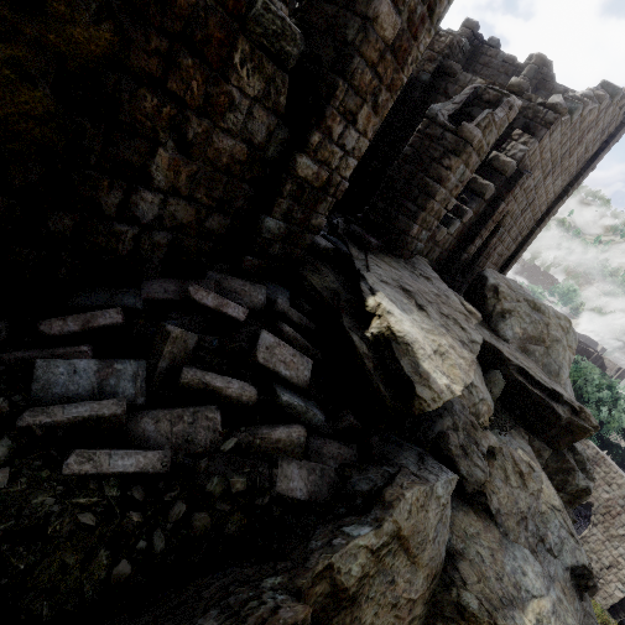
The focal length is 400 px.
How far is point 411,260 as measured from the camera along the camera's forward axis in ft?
34.7

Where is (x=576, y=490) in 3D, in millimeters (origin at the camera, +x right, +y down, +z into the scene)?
(9990, 6761, 14046)

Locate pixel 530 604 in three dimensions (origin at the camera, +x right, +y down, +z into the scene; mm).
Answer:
(3195, 4287, 5342)

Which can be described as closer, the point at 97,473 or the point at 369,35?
the point at 97,473

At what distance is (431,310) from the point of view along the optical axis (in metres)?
7.90

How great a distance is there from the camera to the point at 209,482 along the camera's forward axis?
3.60m

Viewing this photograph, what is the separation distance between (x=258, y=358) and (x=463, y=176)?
749 centimetres

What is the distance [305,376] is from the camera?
535cm

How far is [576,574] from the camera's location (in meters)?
8.14

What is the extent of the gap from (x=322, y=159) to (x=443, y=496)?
507cm

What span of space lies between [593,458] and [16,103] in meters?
33.1

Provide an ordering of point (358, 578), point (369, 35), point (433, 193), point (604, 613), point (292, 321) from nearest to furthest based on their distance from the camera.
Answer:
point (358, 578) < point (369, 35) < point (292, 321) < point (433, 193) < point (604, 613)

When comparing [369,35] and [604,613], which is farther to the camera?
[604,613]

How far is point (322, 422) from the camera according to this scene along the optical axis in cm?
504

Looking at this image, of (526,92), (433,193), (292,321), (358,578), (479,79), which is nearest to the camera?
(358,578)

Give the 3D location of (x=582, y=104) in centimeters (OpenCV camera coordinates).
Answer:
(908, -694, 1345)

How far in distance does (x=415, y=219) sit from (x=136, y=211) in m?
6.55

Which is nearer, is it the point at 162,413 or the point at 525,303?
the point at 162,413

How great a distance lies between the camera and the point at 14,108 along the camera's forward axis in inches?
136

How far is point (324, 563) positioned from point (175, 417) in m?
2.03

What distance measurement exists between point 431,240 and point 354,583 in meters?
9.88

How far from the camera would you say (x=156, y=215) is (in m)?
5.01

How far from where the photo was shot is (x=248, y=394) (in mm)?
4446
